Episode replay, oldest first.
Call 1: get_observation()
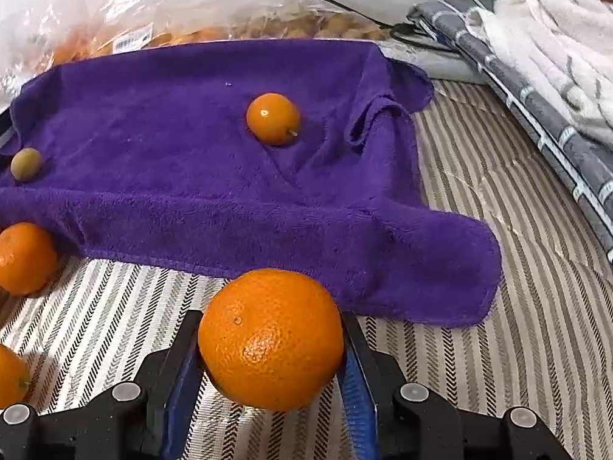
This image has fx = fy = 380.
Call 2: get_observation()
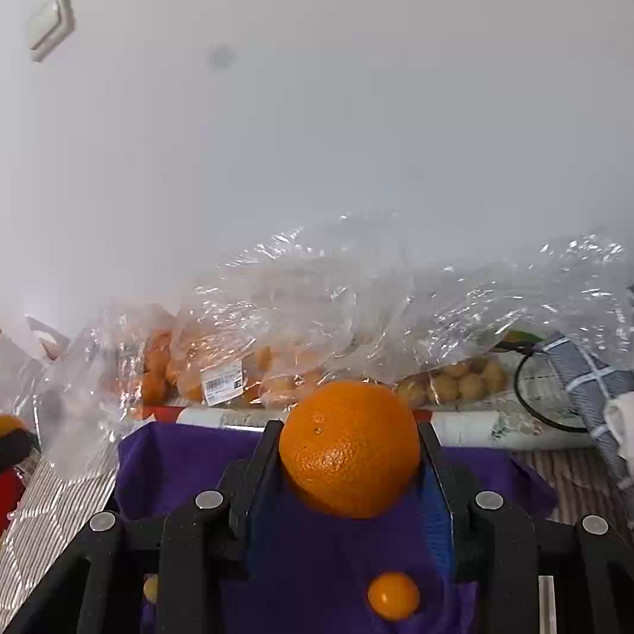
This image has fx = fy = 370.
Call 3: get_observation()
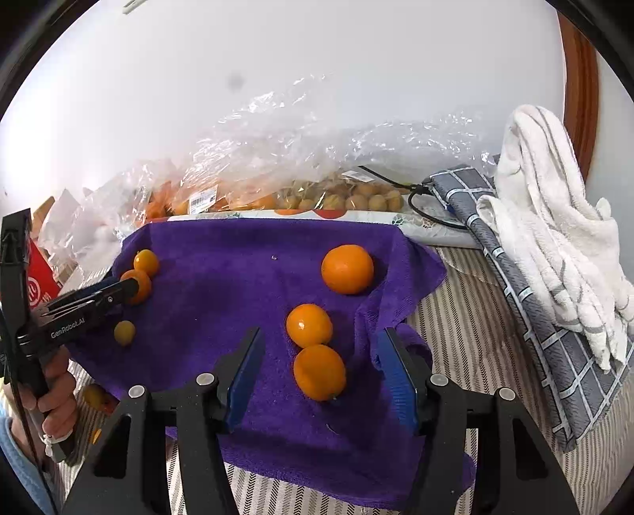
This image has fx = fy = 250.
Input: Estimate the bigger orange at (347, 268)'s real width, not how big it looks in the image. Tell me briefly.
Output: Something like 42 mm.
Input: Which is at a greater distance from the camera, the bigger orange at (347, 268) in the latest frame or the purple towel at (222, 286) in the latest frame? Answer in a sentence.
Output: It's the purple towel.
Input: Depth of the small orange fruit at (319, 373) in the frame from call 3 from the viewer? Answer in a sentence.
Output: It's roughly 132 mm from the lens.
